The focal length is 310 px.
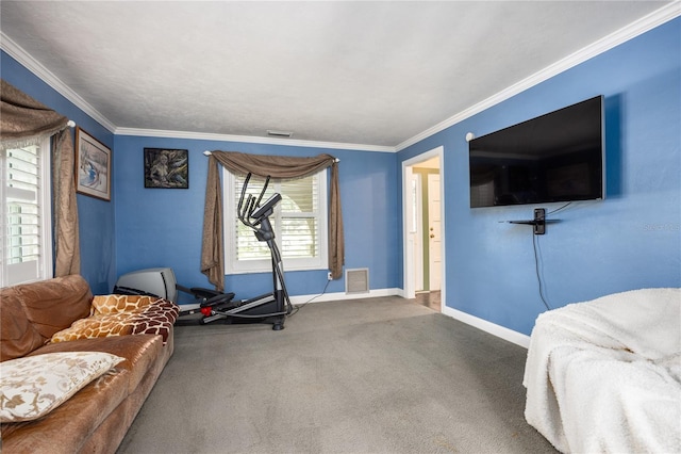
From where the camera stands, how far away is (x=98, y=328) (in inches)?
82.4

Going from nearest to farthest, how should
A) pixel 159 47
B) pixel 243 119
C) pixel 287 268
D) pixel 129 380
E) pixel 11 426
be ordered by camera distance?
pixel 11 426
pixel 129 380
pixel 159 47
pixel 243 119
pixel 287 268

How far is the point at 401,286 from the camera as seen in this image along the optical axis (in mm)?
4867

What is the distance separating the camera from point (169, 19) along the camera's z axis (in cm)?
184

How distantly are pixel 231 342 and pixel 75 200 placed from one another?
1831mm

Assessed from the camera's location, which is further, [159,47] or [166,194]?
[166,194]

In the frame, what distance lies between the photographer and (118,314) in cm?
242

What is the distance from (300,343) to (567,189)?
256cm

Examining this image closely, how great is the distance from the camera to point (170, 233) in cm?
407

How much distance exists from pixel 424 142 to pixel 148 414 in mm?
4011

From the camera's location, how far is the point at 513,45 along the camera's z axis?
7.11ft

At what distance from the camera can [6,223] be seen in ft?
6.72

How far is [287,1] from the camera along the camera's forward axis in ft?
5.55

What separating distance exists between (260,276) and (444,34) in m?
3.53

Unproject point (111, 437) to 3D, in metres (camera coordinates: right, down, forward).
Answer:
(-1.08, 0.99, 1.47)

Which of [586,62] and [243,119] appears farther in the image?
[243,119]

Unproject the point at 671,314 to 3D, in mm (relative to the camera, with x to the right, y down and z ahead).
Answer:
(1614, 427, 1521)

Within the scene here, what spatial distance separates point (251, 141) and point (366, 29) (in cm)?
275

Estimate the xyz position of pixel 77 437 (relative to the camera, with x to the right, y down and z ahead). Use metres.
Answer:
(-0.97, 0.78, 1.15)

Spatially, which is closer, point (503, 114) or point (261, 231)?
point (503, 114)

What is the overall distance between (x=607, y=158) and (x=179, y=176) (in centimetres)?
439

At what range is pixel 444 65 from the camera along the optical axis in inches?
95.0

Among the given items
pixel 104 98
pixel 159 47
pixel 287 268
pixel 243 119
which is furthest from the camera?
pixel 287 268
